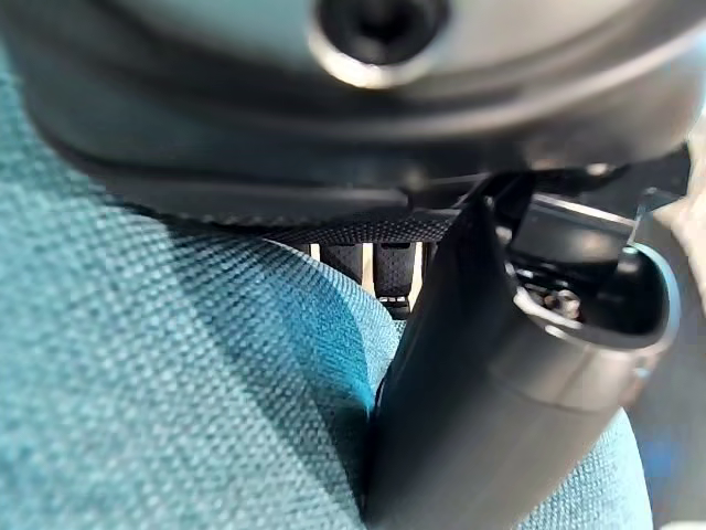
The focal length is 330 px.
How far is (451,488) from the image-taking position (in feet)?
0.245

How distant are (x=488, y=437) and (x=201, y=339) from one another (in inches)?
2.38

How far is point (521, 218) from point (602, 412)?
0.129ft

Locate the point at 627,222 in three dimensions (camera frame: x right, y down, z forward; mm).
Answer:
(48, -10, 63)

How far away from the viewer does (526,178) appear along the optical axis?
0.063 meters

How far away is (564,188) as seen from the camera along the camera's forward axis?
0.064 metres

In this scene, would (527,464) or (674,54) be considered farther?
(527,464)

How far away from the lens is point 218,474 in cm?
6.1

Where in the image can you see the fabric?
[166,375]

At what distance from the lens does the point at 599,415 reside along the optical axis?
63mm

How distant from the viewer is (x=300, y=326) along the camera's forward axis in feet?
0.251

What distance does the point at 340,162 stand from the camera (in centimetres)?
5.8

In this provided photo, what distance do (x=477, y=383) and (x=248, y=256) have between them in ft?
0.184

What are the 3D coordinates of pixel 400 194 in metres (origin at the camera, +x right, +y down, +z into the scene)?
(0.006, -0.017, 0.067)

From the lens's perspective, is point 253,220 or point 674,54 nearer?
point 674,54

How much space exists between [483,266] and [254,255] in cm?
5.0

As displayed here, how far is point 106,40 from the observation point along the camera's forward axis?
0.145ft
